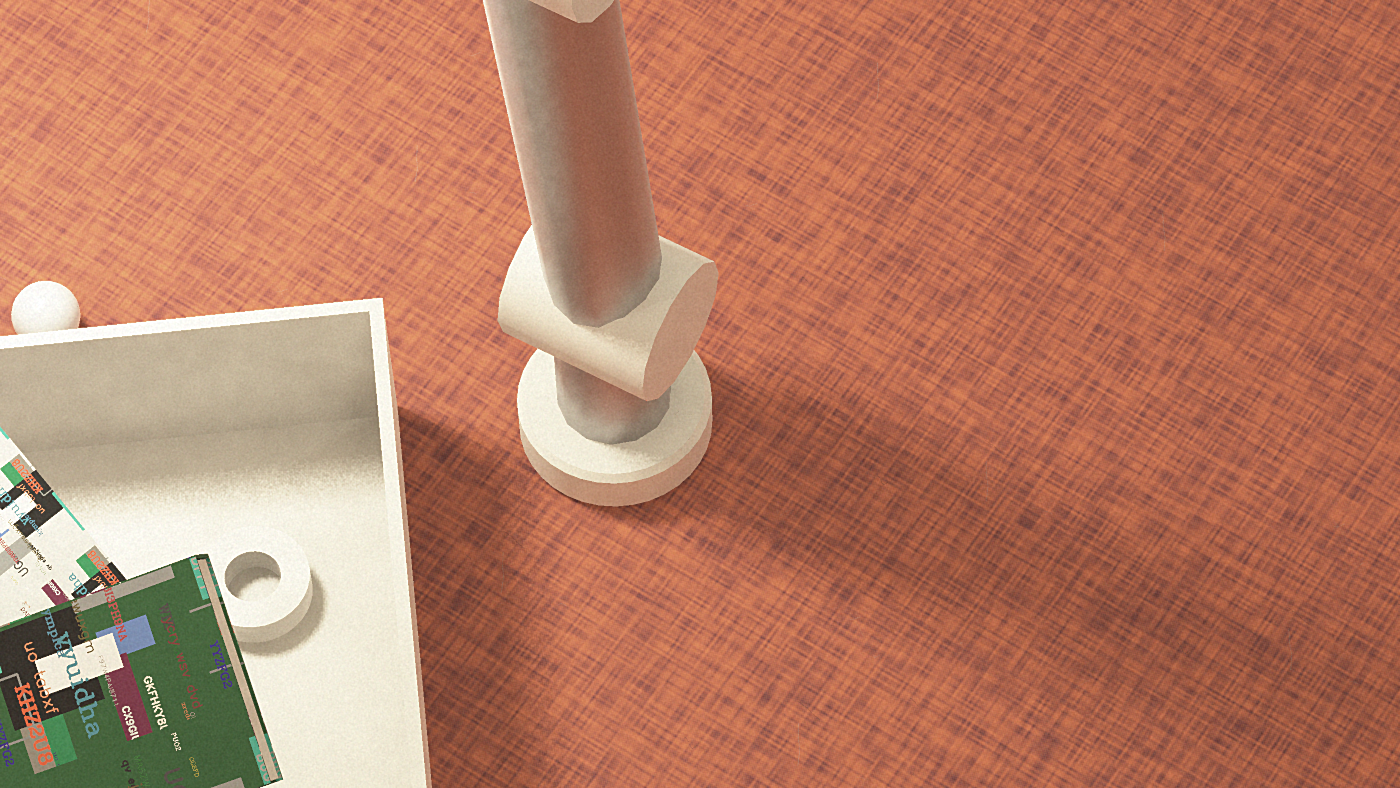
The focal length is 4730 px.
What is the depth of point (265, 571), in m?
2.68
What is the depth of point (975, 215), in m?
2.80
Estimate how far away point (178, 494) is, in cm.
270.7
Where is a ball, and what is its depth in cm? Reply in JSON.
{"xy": [45, 309], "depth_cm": 273.0}
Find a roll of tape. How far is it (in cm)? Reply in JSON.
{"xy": [274, 558], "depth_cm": 266.4}
